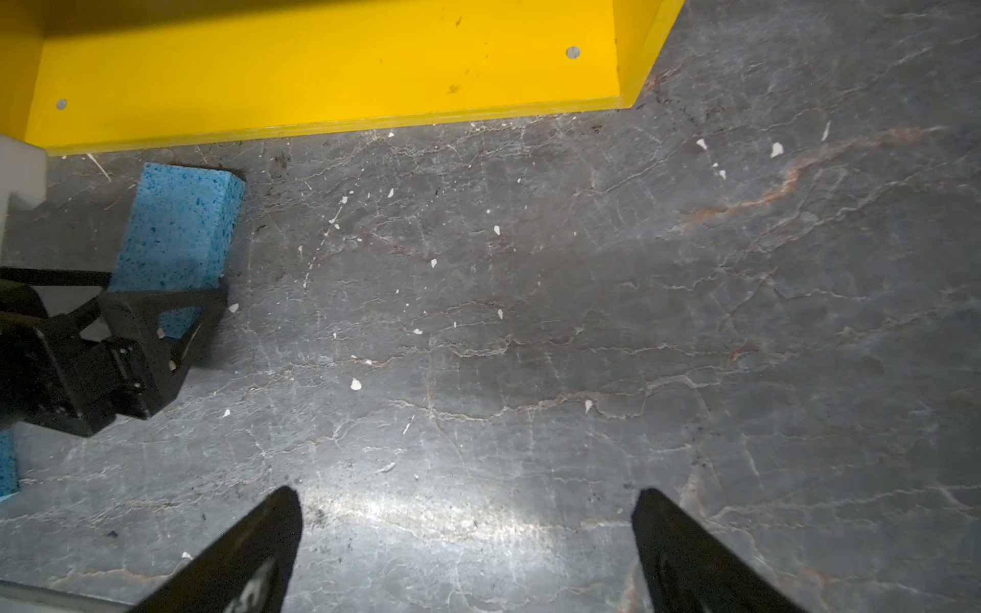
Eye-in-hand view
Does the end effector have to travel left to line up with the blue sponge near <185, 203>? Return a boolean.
True
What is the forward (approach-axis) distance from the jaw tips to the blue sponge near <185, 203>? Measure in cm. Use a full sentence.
In the gripper's forward direction, the gap from the tips to the blue sponge near <185, 203> measures 19.8 centimetres.
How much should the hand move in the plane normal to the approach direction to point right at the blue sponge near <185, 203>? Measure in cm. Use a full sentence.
To line the gripper up with the blue sponge near <185, 203> in its own frame, it should move 21.7 centimetres left and 3.8 centimetres up.
